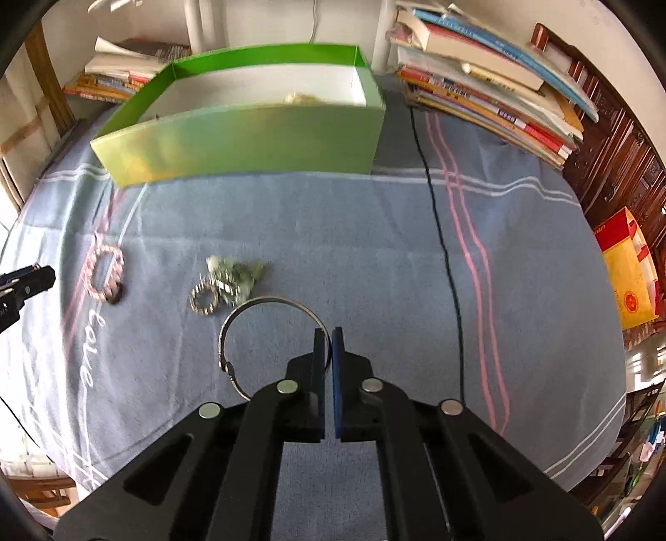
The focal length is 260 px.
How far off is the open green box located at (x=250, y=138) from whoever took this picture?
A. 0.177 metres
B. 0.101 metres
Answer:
A. 0.177 metres
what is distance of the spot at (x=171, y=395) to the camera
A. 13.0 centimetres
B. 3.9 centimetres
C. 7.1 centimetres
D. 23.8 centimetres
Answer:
A. 13.0 centimetres
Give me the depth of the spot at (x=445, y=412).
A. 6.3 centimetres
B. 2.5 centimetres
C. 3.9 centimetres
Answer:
A. 6.3 centimetres
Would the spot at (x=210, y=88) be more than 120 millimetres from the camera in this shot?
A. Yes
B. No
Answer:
A. Yes
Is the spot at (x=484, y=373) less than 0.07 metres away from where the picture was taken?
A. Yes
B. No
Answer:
B. No
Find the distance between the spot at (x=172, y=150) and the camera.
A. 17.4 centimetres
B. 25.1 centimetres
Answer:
A. 17.4 centimetres
